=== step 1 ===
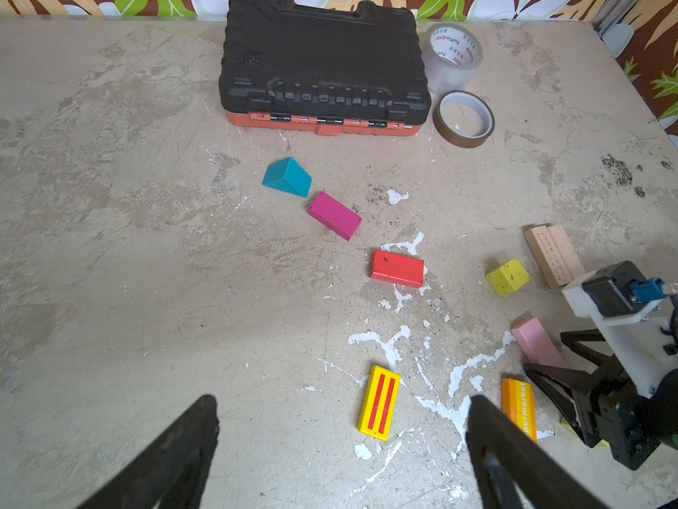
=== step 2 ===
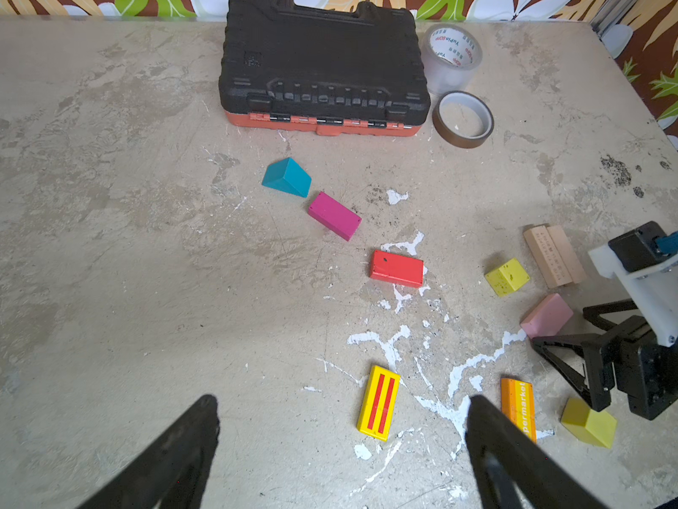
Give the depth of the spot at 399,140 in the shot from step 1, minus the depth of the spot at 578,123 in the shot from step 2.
-2.7 inches
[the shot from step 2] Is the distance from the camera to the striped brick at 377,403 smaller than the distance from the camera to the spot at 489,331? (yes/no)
yes
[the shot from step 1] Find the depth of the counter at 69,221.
12.3 inches
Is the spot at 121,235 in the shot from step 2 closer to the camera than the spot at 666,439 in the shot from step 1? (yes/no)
no
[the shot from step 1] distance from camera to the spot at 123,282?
11.8 inches
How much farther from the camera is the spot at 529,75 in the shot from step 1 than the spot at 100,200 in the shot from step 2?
7.0 inches
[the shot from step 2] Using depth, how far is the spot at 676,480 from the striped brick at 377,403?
13.5 inches
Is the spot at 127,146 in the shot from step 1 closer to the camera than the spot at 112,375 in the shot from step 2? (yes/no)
no
